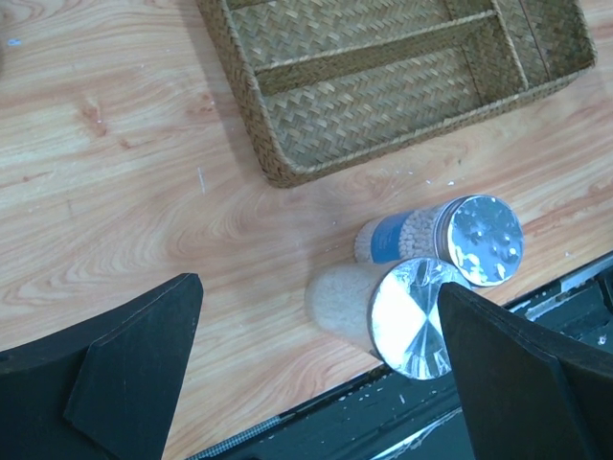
1. What is the depth value of pixel (404, 359)?
222mm.
2. Which is at less depth: pixel (32, 253) or pixel (351, 294)?
Pixel (351, 294).
3. Looking at this photo, what's the depth of pixel (371, 437)?
371mm.
4. How far does the camera sit from pixel (372, 298)?
225mm.
5. Between pixel (555, 218) and pixel (57, 347), which is nearer the lens?
Pixel (57, 347).
